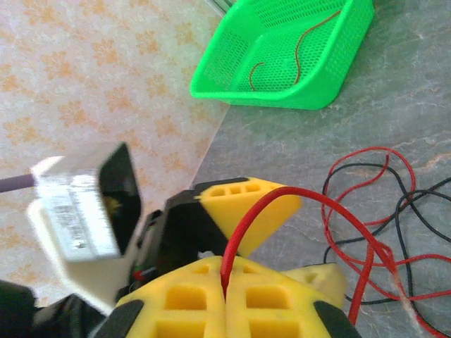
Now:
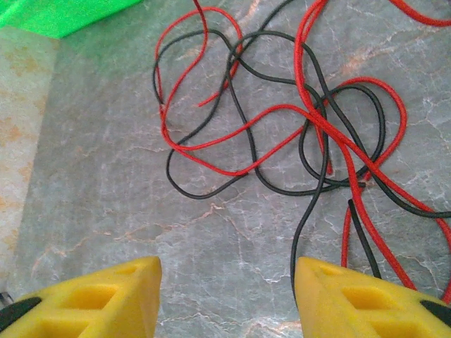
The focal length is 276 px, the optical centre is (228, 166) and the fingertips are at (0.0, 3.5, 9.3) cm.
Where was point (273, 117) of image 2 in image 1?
[435, 264]
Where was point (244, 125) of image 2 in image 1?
[404, 258]
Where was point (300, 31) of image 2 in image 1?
out of view
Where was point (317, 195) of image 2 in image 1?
out of view
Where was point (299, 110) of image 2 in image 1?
out of view
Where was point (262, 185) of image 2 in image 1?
[413, 314]
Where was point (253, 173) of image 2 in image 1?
[407, 302]
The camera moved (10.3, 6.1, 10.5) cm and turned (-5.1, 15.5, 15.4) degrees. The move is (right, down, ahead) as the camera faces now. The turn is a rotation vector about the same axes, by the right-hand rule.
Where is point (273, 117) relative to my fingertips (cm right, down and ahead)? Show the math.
Match in image 1: (435, 264)
Lens distortion: small
With the camera's turn undone = (435, 264) rotated by (5.1, -15.5, -15.4) degrees = (346, 186)
Disparity in x = 346 - 273 = 73 px
Pixels from centre = 346 - 228 = 118 px
Depth = (focal length · move right - pixels from centre · move ahead) / disparity = (276 · 10.3 - 118 · 10.5) / 73 = (2842.8 - 1239) / 73 = 1603.8 / 73 = 22.0 cm
Right of the camera = (x - centre x) · depth / focal length = (273 - 228) · 22.0 / 276 = 3.6 cm
Down from the camera = (y - centre y) · depth / focal length = (117 - 166) · 22.0 / 276 = -3.9 cm
From the fingertips = (right, down, depth) - fingertips = (3.6, -3.9, 22.0) - (0.0, 3.5, 9.3) = (3.6, -7.4, 12.7) cm
Between the fingers? no
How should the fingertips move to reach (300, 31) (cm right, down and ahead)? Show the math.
Match in image 1: out of view, so can't triangulate
Depth by eye ≈ 19.1 cm
Right of the camera ≈ 5.0 cm
Down from the camera ≈ -9.5 cm
From the fingertips = (right, down, depth) - fingertips = (5.0, -9.5, 19.1) - (0.0, 3.5, 9.3) = (5.0, -13.0, 9.8) cm
Between the fingers? no
